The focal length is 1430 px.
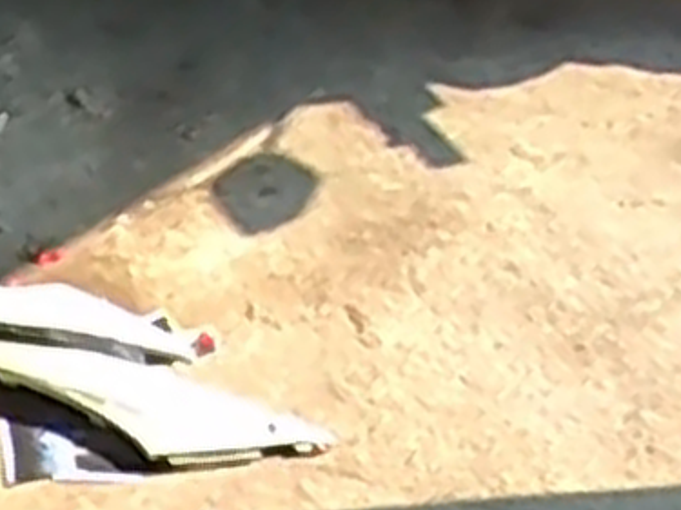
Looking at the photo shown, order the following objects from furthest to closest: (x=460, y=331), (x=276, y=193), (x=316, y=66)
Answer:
1. (x=316, y=66)
2. (x=276, y=193)
3. (x=460, y=331)

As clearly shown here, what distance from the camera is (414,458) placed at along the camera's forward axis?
4.134 ft

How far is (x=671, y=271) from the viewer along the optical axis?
57.24 inches

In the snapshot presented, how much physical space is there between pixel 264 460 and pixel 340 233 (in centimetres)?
33.3

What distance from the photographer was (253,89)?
1686mm

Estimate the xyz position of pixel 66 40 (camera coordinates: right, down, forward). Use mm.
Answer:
(-341, -266, 1764)

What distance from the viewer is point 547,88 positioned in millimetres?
1671

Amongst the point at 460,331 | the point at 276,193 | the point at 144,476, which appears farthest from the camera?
the point at 276,193

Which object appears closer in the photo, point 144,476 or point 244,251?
point 144,476

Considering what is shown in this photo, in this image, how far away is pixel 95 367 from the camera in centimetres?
130.1

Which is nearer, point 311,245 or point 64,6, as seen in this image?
point 311,245

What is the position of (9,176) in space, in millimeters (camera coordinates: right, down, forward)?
(-367, -87, 1579)

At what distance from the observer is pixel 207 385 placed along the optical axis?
4.270 feet

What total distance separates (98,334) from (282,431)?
0.21m

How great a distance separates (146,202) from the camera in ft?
5.05

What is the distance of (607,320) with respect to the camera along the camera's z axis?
140.3 centimetres

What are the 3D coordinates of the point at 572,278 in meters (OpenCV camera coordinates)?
(0.234, 0.024, 1.439)

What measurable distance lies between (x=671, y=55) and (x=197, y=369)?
0.95 m

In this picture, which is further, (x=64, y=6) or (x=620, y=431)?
(x=64, y=6)

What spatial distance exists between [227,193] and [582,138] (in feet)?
1.34

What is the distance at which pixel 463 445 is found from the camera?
1.27 m

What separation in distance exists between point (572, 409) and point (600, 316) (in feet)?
0.44

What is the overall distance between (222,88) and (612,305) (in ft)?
1.80
